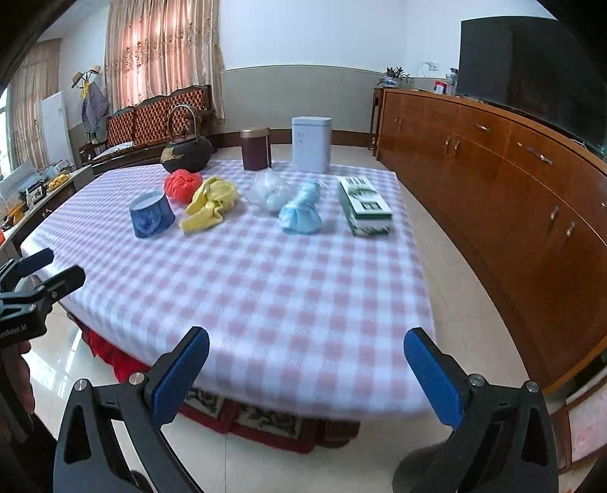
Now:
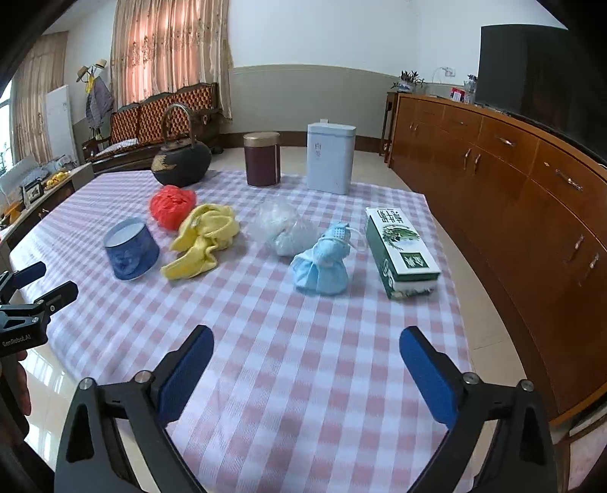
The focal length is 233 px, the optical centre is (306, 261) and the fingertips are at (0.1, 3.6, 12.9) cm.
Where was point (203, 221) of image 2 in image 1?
[212, 189]
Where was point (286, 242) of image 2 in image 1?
[275, 200]
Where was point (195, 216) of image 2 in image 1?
[206, 185]
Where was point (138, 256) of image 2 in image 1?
[159, 217]
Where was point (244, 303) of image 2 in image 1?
[243, 241]
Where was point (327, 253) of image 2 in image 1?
[303, 199]
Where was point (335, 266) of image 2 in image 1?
[309, 210]
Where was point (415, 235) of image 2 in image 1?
[375, 192]
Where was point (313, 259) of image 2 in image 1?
[294, 206]
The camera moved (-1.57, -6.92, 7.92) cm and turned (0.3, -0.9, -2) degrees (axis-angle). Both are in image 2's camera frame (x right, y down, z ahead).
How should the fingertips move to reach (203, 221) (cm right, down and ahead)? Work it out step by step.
In image 1: (212, 189)
Lens distortion: too large to triangulate
Depth by eye: about 25.1 cm
Right of the camera: about -12.0 cm
Down from the camera: about -4.7 cm
Offset = (right, down, depth) - fingertips = (-12.0, -4.7, 25.1) - (0.1, 3.6, 12.9) = (-12.1, -8.3, 12.2) cm
Is that point where the fingertips would close? no
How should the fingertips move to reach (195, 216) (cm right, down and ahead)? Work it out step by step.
In image 1: (206, 185)
Lens distortion: too large to triangulate
Depth by eye: about 25.2 cm
Right of the camera: about -13.2 cm
Down from the camera: about -5.4 cm
Offset = (right, down, depth) - fingertips = (-13.2, -5.4, 25.2) - (0.1, 3.6, 12.9) = (-13.3, -9.0, 12.3) cm
Is that point where the fingertips would close? no
